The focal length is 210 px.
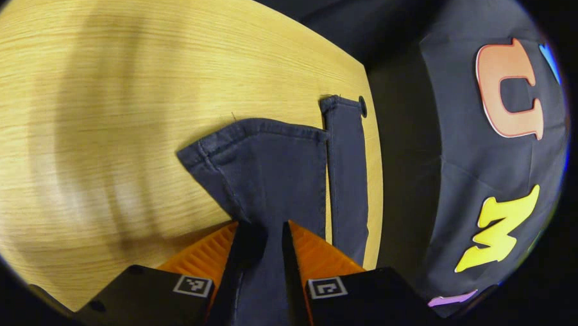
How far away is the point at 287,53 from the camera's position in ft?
0.705

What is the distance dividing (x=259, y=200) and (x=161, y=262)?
0.098 m

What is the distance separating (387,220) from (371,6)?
31.39 inches

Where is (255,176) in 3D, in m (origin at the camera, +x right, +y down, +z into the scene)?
(-0.028, 0.013, 0.167)

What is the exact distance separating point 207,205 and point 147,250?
58 millimetres

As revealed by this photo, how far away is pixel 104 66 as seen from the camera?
0.230 ft

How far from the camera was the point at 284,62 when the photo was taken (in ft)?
0.687

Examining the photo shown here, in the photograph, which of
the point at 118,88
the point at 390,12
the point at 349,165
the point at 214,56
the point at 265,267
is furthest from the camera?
the point at 390,12

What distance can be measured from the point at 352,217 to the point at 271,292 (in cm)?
21.9

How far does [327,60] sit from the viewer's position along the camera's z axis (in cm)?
31.1

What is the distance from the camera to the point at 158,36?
95 millimetres

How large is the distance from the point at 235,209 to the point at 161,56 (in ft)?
0.456

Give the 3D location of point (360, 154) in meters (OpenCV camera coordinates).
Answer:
(0.139, -0.016, 0.378)

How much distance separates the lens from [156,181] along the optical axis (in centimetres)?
10.7

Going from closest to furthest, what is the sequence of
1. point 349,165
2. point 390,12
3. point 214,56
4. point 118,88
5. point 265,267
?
point 118,88 < point 214,56 < point 265,267 < point 349,165 < point 390,12

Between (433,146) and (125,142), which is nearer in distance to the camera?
(125,142)

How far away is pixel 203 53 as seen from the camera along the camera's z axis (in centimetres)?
12.8

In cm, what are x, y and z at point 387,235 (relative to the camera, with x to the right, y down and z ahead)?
(35.1, 29.4, 62.8)

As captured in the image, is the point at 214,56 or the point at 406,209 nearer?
the point at 214,56

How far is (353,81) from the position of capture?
1.383ft

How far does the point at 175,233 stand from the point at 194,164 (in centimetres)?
5.5

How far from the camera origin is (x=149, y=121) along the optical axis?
102 mm

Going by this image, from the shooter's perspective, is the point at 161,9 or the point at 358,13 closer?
the point at 161,9
